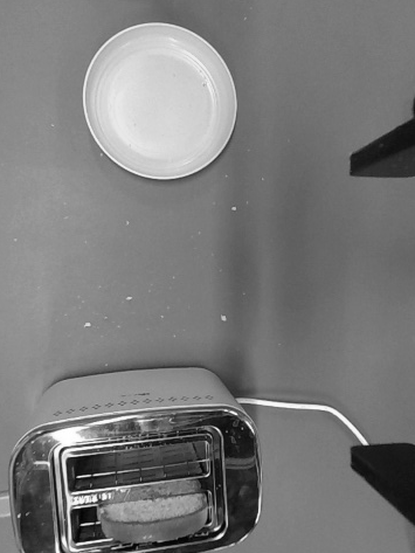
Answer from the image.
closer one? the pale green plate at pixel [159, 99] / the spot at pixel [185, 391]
The spot at pixel [185, 391]
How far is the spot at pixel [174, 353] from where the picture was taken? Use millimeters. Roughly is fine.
Roughly 618 mm
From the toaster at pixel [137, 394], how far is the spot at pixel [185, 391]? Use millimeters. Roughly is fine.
Roughly 53 mm
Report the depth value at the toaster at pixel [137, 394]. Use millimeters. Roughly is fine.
Roughly 488 mm
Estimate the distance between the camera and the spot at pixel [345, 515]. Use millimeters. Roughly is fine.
Roughly 681 mm
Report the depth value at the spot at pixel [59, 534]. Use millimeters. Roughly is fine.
Roughly 422 mm
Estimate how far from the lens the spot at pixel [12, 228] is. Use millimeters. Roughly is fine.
Roughly 571 mm
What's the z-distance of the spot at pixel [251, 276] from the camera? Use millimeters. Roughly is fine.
Roughly 634 mm
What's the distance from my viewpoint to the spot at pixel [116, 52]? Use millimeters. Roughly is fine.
Roughly 572 mm
